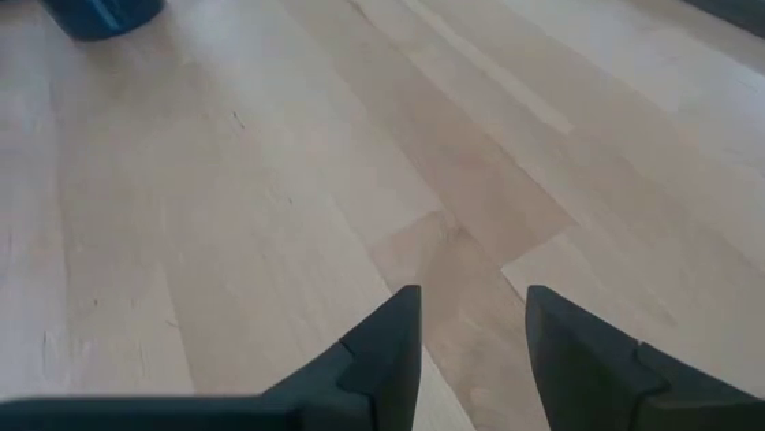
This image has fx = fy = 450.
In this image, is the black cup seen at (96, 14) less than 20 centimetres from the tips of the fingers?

no

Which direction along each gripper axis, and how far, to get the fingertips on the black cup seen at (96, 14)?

29.2 centimetres to the left, 10.1 centimetres up and 30.5 centimetres forward

